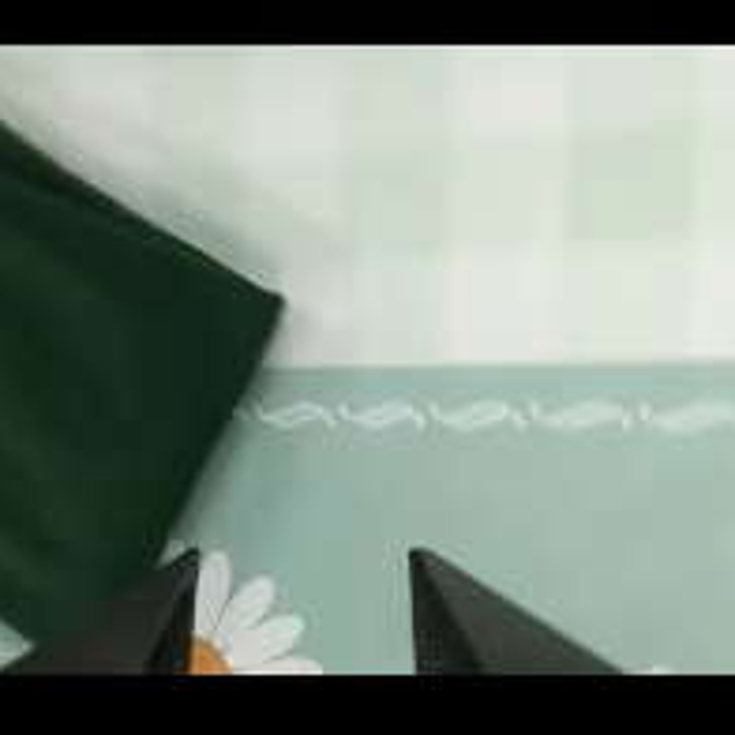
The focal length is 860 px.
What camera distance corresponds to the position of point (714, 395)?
0.304 metres

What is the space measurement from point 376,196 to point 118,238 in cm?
11.0

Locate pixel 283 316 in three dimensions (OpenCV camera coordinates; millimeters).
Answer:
(-34, -21, 348)

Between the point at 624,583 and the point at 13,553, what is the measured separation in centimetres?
27.1

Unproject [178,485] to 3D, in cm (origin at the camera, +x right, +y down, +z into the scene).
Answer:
(-8.2, 5.1, 36.7)

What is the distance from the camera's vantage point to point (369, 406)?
0.341 metres

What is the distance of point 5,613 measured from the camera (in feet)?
1.321

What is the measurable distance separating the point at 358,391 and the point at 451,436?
41mm

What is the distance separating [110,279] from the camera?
0.358 metres

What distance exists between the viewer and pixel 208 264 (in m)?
0.347

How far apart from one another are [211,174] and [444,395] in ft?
0.428

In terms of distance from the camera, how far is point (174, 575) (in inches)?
6.74

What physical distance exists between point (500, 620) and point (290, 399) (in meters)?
0.209

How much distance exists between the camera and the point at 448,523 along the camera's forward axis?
0.335 metres

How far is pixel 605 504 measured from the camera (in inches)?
12.45

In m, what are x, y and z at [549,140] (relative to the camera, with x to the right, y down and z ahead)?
(0.063, -0.080, 0.313)

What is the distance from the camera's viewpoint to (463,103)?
1.052 ft

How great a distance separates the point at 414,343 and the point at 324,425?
50 mm
